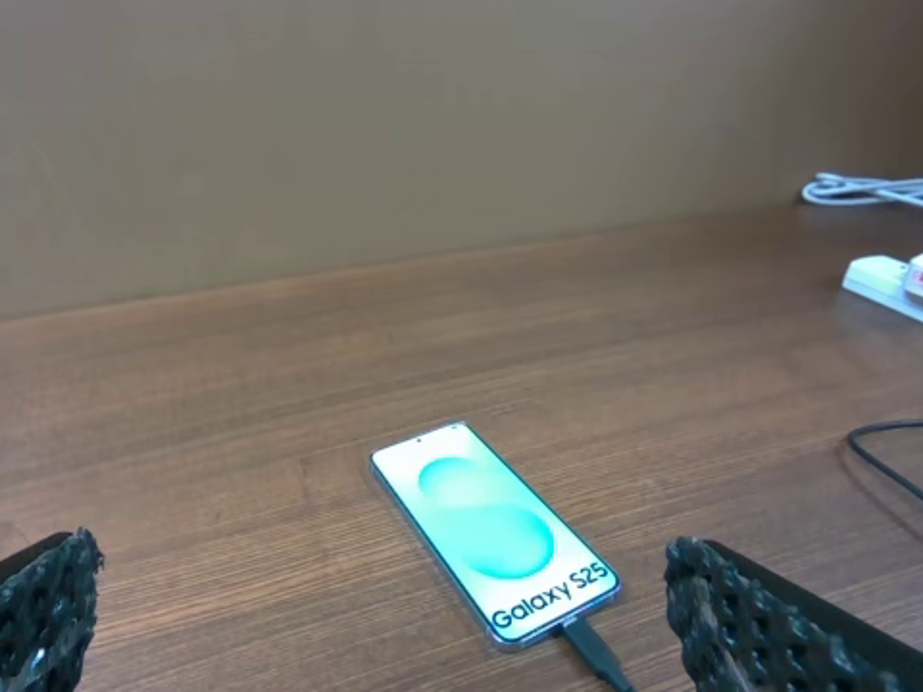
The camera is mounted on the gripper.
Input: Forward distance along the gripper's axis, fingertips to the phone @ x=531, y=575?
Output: 14.7 cm
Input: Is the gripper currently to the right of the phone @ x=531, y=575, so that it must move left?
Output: nope
